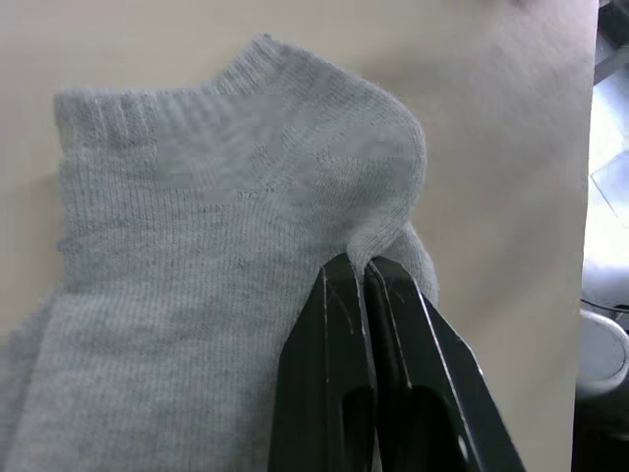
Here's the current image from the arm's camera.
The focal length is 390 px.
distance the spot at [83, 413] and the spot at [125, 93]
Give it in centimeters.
~7.4cm.
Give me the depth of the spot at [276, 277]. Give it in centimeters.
~9.3cm.
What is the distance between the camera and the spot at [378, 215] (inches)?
~4.1in.
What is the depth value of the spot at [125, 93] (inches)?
~3.8in.
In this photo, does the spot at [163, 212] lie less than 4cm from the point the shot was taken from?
No.
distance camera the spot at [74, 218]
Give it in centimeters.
~8.3cm.
